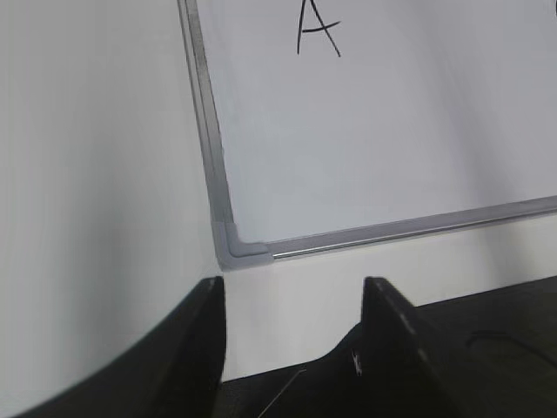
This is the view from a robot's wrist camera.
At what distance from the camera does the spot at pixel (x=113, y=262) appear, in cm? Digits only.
37.0
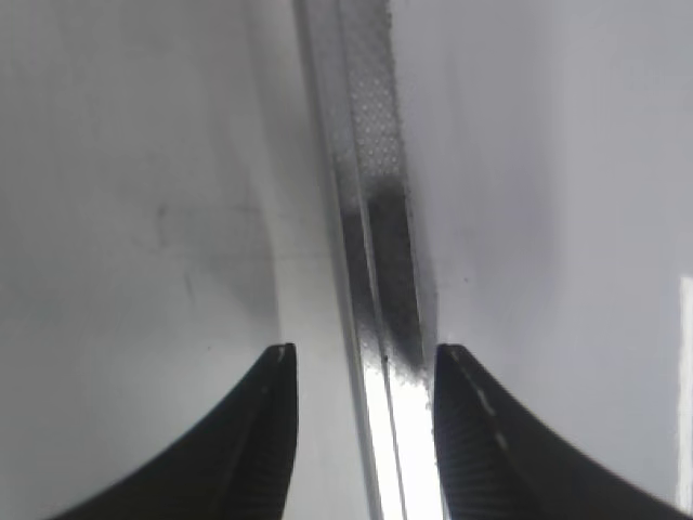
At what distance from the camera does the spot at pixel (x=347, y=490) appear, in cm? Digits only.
14.8
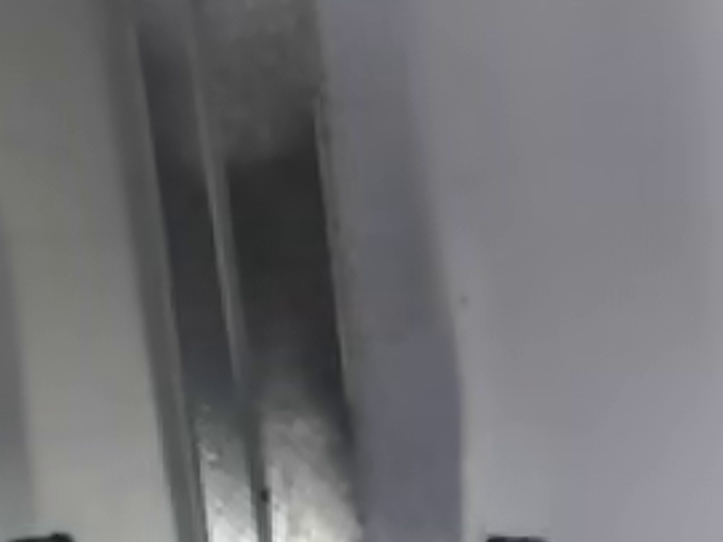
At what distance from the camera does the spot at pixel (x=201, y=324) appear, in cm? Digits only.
13.1
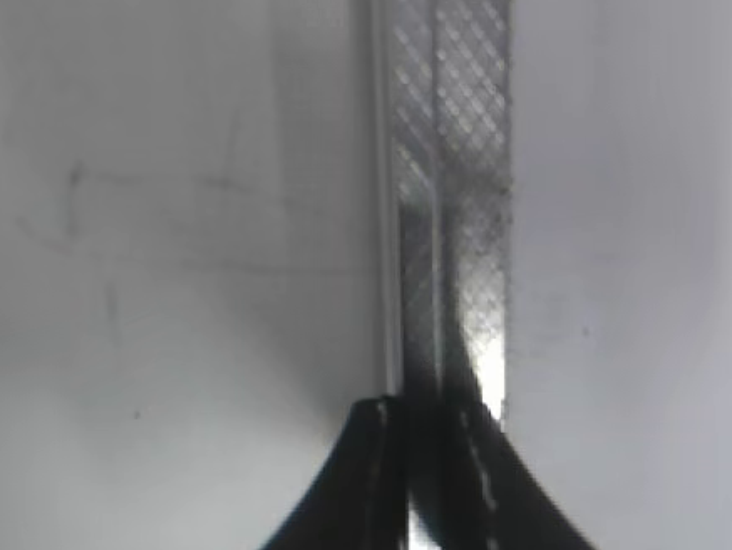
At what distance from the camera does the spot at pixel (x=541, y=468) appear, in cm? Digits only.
13.0
